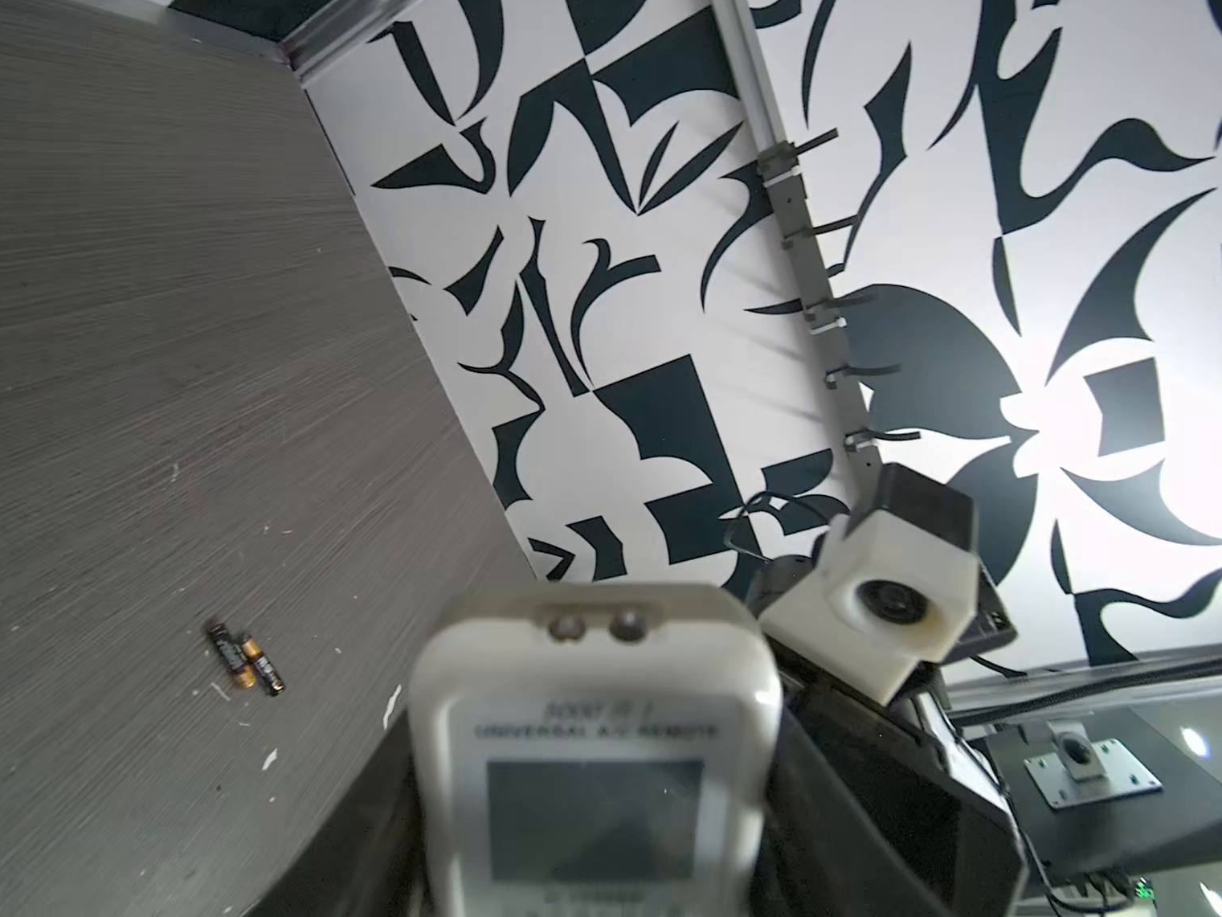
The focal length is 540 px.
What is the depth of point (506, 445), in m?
0.76
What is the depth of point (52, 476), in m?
0.30
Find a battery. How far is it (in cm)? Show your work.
Location: (249, 644)
Endpoints: (244, 635), (279, 694)
Size in pixels = sqrt((279 - 244)^2 + (694 - 635)^2) = 69 px
Physical size: about 4.6 cm
Distance from the camera = focal length * physical size / size in pixels = 540 * 4.6 / 69 = 36.0 cm
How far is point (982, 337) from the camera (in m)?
0.58
